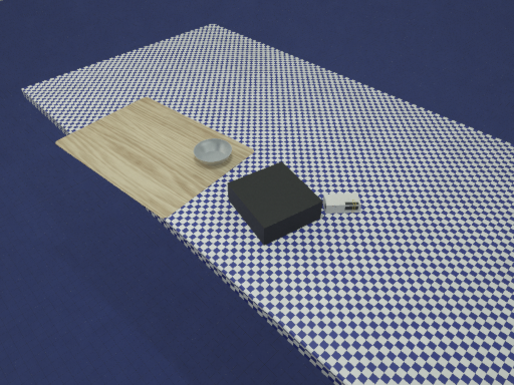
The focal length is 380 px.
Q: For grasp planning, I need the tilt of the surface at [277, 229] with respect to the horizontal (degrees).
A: 90 deg
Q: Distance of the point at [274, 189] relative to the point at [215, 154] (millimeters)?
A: 208mm
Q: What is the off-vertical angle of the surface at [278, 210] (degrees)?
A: 90 deg
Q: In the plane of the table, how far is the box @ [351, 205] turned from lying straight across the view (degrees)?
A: 2 deg
